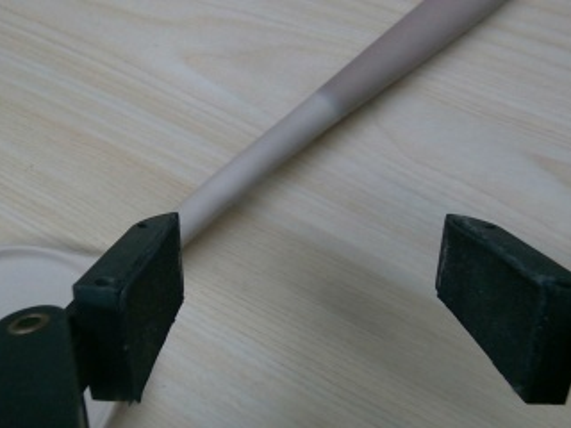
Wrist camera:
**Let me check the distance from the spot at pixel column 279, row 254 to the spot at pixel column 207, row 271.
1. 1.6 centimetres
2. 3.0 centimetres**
2. 3.0 centimetres

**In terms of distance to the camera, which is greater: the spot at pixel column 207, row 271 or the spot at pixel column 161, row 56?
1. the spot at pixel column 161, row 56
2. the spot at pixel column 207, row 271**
1. the spot at pixel column 161, row 56

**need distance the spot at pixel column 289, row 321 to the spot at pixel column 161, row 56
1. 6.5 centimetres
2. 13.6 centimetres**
2. 13.6 centimetres

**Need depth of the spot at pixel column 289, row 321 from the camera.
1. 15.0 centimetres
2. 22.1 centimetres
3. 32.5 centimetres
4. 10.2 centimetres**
1. 15.0 centimetres

